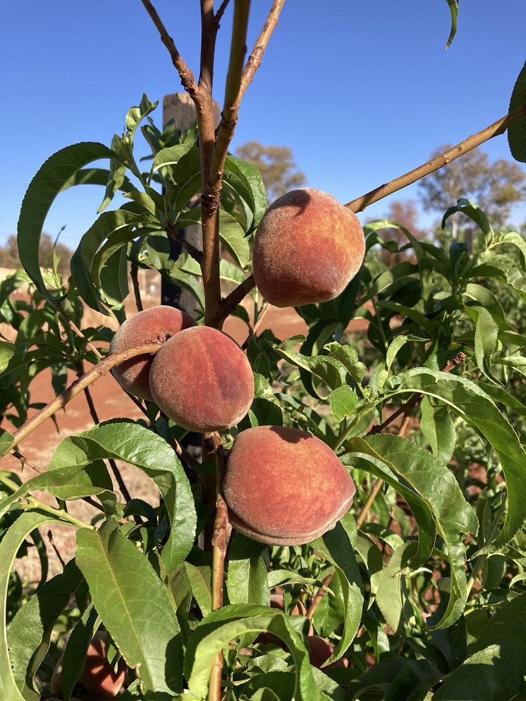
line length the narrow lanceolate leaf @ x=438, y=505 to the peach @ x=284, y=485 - 8.1 cm
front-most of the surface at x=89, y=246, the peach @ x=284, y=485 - the peach @ x=284, y=485
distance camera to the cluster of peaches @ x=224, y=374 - 34.8 cm
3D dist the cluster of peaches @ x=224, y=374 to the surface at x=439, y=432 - 22.6 cm
